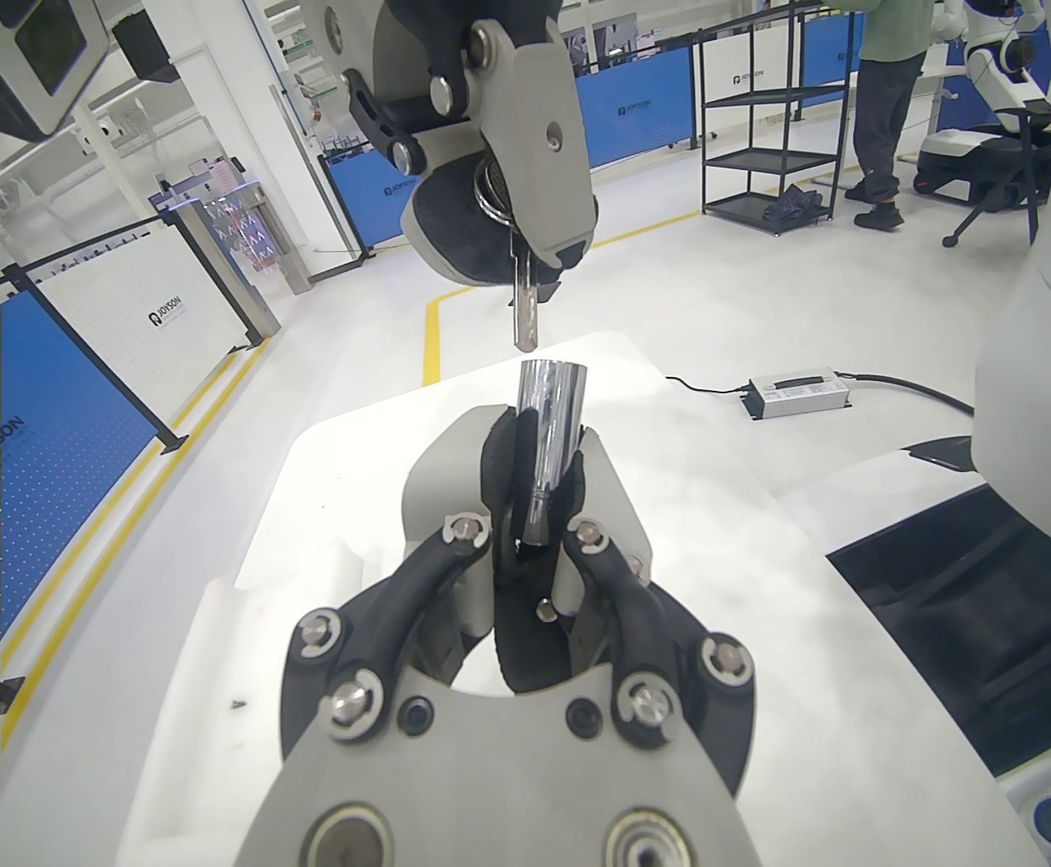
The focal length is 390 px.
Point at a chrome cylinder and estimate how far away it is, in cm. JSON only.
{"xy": [548, 387], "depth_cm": 11.7}
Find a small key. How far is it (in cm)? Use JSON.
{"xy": [523, 302], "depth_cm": 12.4}
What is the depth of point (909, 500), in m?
0.573
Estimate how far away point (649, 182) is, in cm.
375.4
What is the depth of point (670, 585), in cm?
33.0
